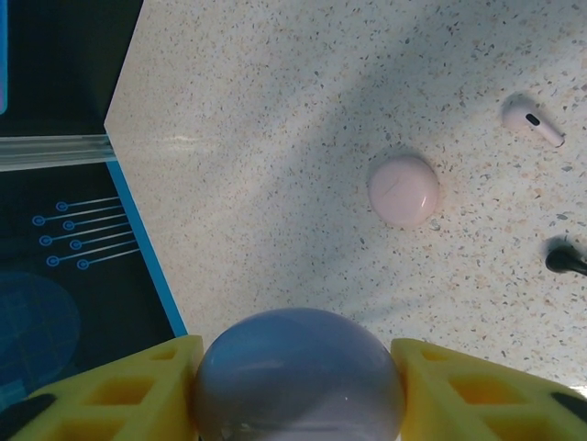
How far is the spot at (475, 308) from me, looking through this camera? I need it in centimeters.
24.0

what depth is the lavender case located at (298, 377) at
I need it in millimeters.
73

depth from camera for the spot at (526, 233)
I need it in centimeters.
21.0

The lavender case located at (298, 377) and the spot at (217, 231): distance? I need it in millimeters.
387

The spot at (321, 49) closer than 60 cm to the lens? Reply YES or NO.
YES

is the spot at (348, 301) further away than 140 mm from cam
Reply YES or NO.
YES

